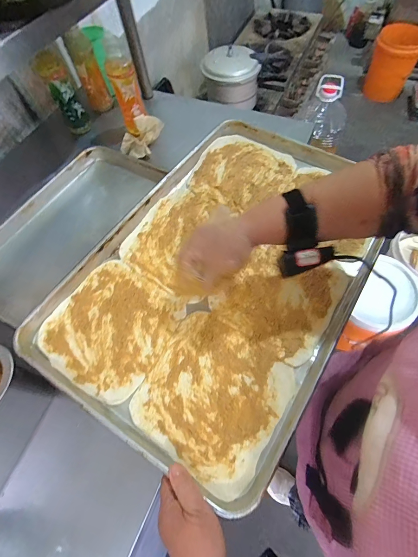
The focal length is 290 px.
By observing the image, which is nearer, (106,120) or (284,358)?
(284,358)

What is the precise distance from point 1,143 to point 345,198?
997 millimetres

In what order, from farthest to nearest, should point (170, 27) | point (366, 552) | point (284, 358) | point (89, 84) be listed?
point (170, 27)
point (89, 84)
point (284, 358)
point (366, 552)

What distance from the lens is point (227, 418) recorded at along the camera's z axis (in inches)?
14.81

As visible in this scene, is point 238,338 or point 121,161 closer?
point 238,338

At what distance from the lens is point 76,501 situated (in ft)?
1.767

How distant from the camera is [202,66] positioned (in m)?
1.377

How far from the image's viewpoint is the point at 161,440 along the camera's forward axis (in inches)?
14.61

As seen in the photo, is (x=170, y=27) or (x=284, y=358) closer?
(x=284, y=358)

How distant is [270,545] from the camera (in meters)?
1.002

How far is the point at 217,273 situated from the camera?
372mm

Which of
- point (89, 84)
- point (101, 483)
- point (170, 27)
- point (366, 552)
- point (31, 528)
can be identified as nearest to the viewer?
point (366, 552)

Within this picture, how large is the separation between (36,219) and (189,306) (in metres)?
0.393

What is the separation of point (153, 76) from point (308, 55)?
1287mm

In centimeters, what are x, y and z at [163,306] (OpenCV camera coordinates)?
(-7.1, 4.5, 46.5)

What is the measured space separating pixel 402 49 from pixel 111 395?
2903mm

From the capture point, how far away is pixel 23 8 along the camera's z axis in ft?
1.911

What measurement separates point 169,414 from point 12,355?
241mm

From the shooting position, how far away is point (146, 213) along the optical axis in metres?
0.555

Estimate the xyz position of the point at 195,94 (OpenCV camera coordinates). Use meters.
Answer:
(-0.067, -1.043, 1.682)

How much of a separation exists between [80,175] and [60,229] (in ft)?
0.416

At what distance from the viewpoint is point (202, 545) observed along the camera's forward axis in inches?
11.08

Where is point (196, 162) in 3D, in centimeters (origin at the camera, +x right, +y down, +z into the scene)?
(-2.2, -24.5, 62.6)
